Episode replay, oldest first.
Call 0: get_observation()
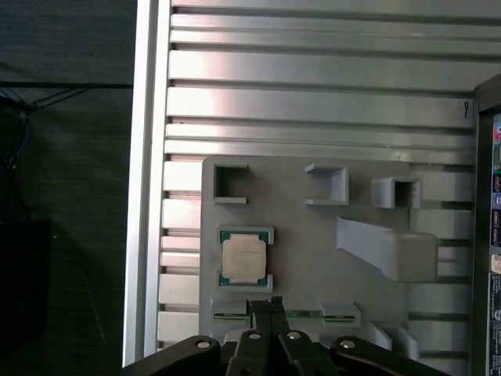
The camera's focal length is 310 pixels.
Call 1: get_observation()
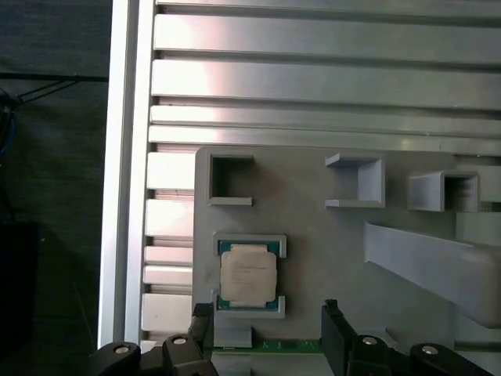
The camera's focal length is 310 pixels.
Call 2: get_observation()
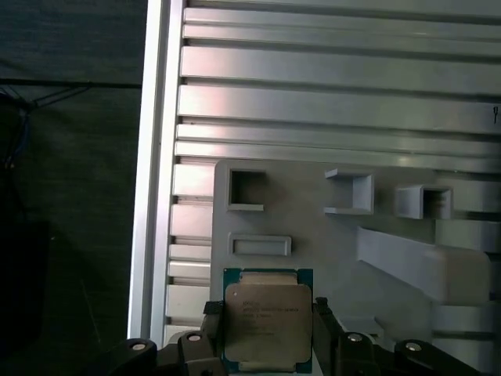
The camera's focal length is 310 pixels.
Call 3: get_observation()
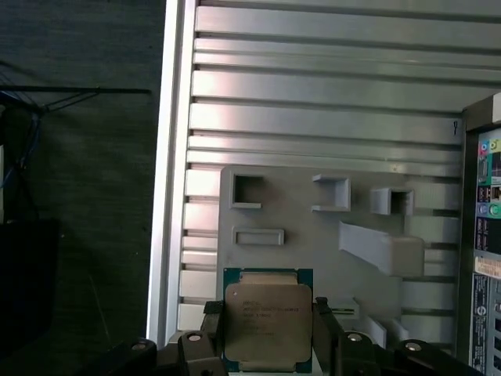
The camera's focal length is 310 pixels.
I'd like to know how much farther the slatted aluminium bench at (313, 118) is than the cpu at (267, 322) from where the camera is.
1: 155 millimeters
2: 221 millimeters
2
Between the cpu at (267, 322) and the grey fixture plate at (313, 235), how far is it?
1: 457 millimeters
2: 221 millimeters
2
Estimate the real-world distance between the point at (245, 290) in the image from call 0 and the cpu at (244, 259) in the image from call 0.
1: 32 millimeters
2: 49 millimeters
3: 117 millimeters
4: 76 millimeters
1
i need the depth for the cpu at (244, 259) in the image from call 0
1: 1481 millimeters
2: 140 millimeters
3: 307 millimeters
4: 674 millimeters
3
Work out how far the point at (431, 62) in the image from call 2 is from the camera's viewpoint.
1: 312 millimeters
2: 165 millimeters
1
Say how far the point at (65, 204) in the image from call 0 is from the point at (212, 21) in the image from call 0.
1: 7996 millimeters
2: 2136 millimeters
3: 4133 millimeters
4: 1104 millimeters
4
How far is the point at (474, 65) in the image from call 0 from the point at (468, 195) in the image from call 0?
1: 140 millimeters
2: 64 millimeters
1
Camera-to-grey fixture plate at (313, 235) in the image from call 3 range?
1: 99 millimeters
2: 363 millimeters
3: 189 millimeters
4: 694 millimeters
2
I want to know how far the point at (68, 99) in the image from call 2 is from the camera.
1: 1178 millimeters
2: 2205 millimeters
1
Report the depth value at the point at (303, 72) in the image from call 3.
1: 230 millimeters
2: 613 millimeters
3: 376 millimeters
3
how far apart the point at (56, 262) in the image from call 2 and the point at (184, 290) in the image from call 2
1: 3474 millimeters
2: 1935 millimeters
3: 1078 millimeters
3
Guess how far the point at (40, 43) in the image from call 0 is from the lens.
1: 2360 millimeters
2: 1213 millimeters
2
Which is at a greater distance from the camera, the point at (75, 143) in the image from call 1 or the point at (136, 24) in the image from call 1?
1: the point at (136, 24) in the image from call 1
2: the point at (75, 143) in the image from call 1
2
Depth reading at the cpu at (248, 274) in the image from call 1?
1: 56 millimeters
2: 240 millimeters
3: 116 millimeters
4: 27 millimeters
2
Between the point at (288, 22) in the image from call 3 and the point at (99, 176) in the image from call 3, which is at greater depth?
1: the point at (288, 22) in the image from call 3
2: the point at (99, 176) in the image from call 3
2
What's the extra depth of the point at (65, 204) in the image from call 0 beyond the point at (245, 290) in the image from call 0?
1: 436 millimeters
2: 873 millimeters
2
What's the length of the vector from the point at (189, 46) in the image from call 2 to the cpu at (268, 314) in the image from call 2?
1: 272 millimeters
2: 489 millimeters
1
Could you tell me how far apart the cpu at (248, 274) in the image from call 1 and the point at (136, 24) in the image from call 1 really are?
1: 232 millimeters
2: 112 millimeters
1
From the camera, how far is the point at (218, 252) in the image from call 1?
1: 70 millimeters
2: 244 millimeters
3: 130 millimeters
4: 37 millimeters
2
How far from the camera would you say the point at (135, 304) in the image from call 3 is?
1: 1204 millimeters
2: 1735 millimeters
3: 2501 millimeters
1
